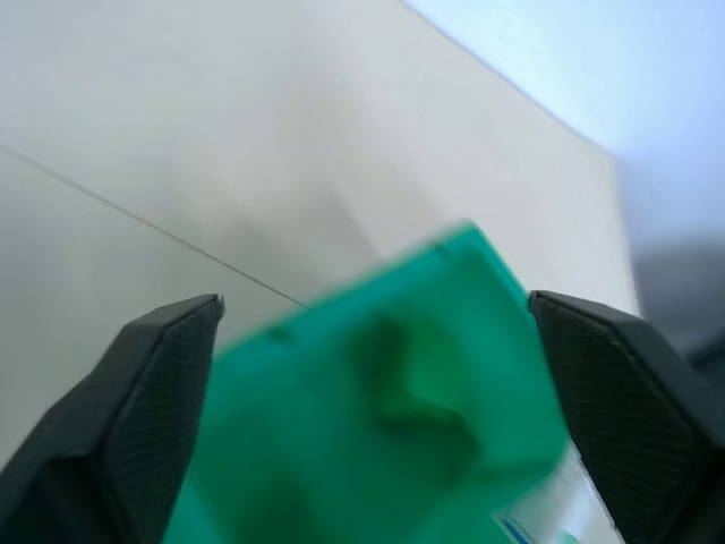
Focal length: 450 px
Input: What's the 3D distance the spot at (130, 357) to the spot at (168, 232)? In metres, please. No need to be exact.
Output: roughly 0.17 metres
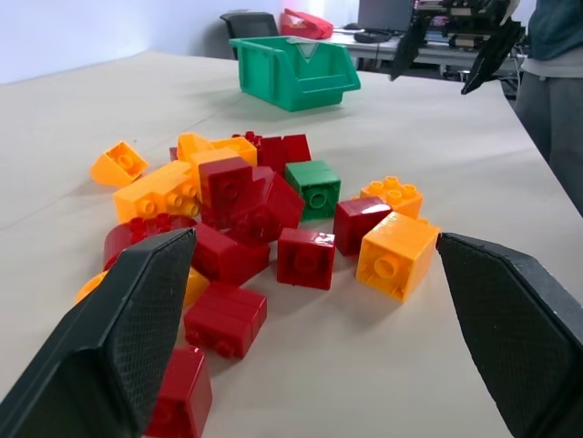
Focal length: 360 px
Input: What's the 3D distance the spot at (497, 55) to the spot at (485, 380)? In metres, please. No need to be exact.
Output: roughly 0.35 metres
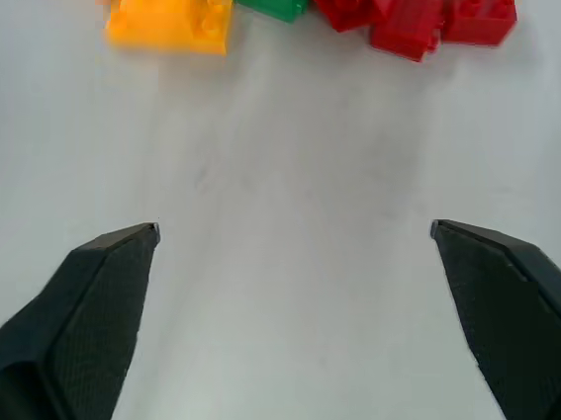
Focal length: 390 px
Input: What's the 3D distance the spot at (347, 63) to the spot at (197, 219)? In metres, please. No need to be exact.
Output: roughly 0.12 metres
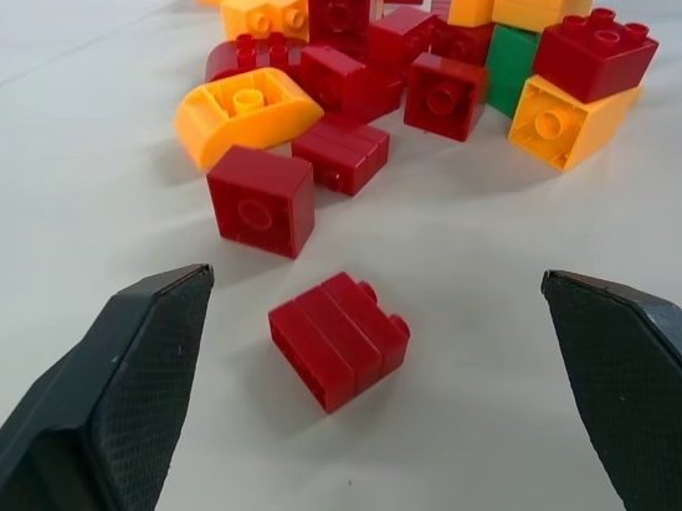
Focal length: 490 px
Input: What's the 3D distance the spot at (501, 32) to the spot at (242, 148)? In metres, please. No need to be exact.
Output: roughly 0.13 metres
